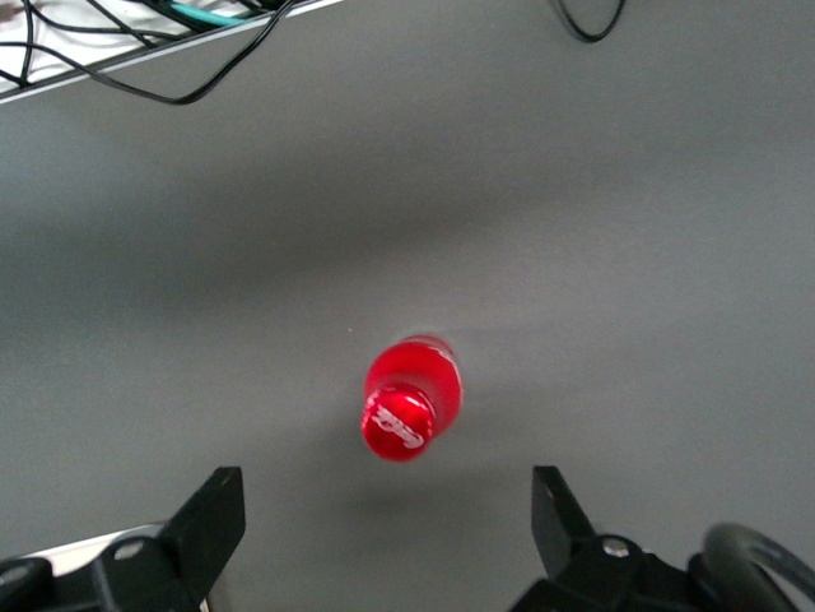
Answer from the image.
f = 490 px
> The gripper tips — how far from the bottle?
37 mm
